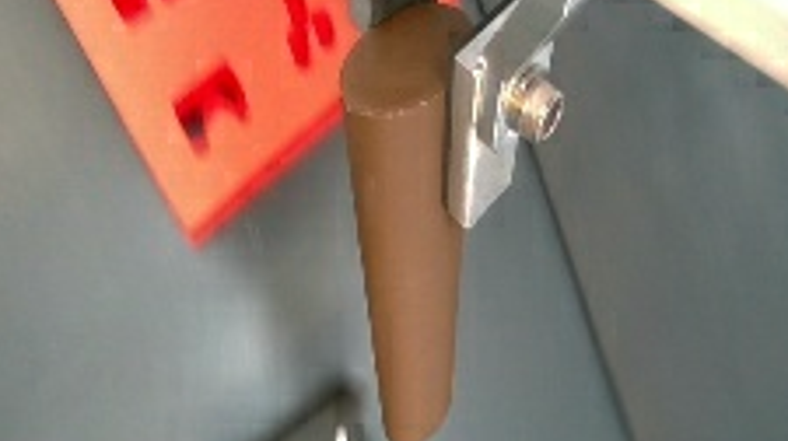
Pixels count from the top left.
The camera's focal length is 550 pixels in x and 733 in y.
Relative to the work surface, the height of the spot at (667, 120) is 8.5 centimeters.
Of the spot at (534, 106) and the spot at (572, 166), the spot at (572, 166) is lower.
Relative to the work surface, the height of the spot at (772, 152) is 12.8 centimeters.
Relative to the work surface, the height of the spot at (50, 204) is 0.0 centimeters.
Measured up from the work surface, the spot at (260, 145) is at 5.0 centimeters.
